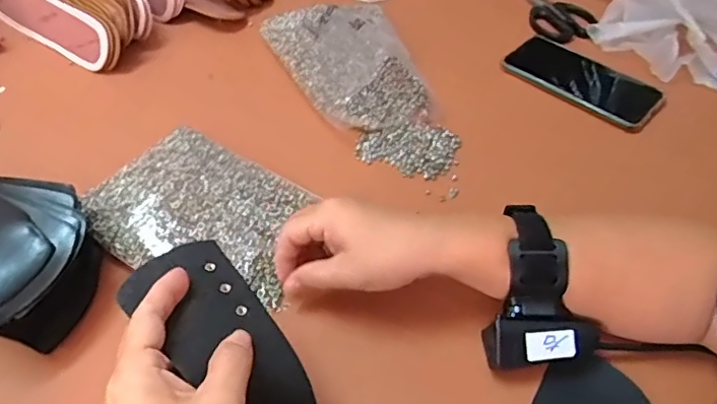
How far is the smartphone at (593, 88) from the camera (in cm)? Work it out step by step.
Edge pixels: (512, 50), (654, 114)
Actual span across the view ≈ 16.2 cm
Span in pixels = √((654 - 512)² + (114 - 50)²) = 156 px
Focal length ≈ 570 px
Distance from the camera = focal length · actual span / span in pixels = 570 · 16.2 / 156 = 59.2 cm
